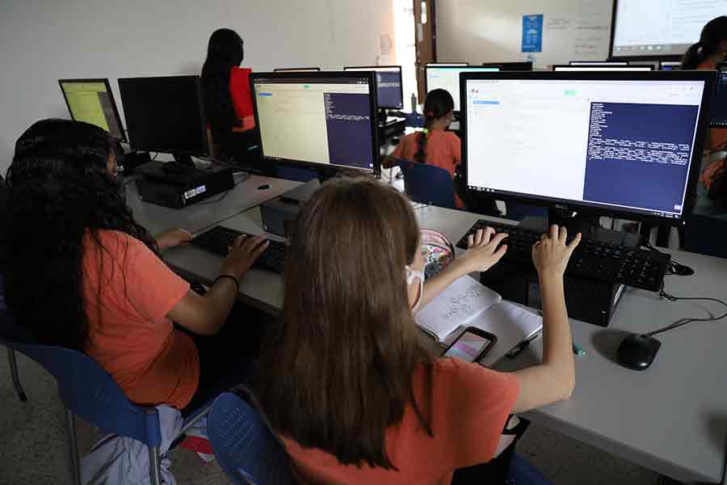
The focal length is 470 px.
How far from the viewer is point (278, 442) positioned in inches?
31.0

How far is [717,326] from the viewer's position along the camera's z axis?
96 cm

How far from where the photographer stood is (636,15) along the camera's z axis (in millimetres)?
4922

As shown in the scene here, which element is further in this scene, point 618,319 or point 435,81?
point 435,81

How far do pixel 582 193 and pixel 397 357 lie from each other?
2.39 ft

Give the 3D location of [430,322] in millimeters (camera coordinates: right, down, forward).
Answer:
(146, 174, 1030)

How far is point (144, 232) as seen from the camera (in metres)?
1.26

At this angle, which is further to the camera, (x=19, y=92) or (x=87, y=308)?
(x=19, y=92)

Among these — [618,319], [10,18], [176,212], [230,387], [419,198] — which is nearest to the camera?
[618,319]

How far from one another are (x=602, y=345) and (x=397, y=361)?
50cm

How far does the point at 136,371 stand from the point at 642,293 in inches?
49.4

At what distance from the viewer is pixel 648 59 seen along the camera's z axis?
193 inches

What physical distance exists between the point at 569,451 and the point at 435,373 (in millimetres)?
1138

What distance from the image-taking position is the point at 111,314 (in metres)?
1.12

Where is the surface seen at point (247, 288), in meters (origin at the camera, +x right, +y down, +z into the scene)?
(-0.32, 0.13, 1.29)

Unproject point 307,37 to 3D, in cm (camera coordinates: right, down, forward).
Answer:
(-59, -214, 496)

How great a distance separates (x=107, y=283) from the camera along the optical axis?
1067 millimetres

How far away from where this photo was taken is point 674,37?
4.75 metres

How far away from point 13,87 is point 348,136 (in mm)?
2805

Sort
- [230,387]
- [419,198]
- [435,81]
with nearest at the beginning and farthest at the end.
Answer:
[230,387], [419,198], [435,81]

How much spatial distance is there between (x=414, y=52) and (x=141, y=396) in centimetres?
613

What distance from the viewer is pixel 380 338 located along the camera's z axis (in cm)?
68

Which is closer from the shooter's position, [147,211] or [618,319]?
[618,319]
